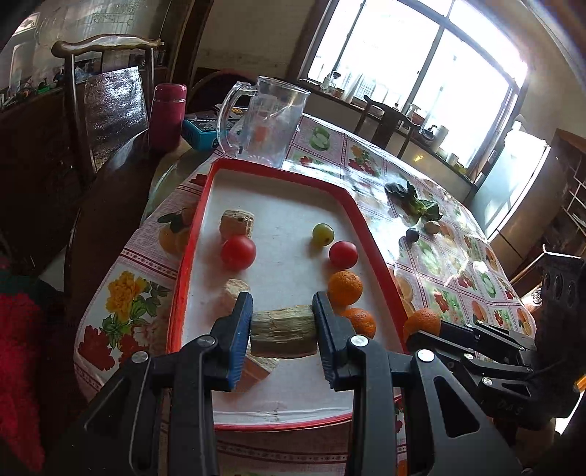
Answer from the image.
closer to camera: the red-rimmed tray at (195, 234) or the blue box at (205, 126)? It's the red-rimmed tray.
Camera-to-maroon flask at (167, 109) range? It's about 32.2 centimeters away.
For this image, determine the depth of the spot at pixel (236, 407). About 12.1 centimeters from the camera.
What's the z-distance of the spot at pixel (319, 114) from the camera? Estimated at 146.9 centimeters.
